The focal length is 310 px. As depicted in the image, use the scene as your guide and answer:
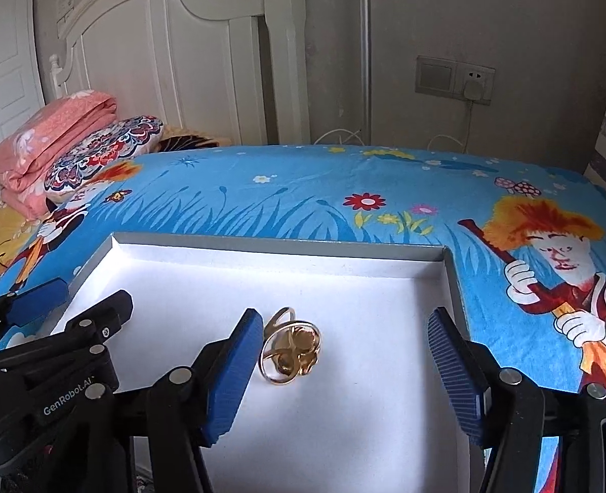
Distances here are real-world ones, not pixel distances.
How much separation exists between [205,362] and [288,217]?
224mm

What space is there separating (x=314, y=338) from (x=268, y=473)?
8.4 centimetres

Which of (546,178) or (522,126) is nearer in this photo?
(546,178)

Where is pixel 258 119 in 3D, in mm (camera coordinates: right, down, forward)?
(-127, -336, 786)

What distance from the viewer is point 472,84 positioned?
53.6 centimetres

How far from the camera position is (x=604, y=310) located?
16.1 cm

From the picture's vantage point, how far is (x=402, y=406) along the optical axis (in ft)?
0.49

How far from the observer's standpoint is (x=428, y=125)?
64.3 cm

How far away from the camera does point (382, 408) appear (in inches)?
5.94

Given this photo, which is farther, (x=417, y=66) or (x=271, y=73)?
(x=271, y=73)

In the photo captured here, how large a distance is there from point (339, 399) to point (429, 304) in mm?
89

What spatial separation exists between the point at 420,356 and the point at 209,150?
40.3 cm

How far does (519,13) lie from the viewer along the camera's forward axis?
0.39 m

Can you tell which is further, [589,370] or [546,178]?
[546,178]

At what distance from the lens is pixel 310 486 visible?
123 mm

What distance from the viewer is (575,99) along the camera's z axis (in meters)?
0.42

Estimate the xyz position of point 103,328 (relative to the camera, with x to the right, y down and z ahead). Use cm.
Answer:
(-10.3, 4.1, 13.2)
